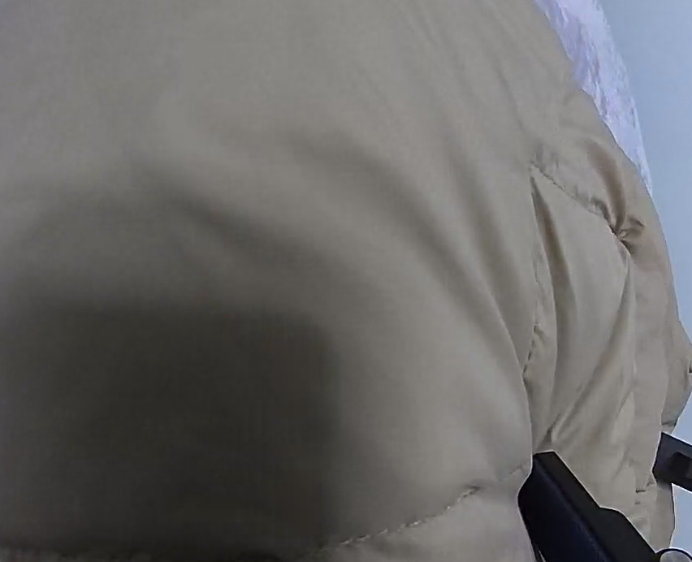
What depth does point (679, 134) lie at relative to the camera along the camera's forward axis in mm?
890

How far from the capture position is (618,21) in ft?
3.226

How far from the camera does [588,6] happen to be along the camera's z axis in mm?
516

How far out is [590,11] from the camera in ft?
1.693

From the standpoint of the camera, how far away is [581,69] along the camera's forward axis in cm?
42.3
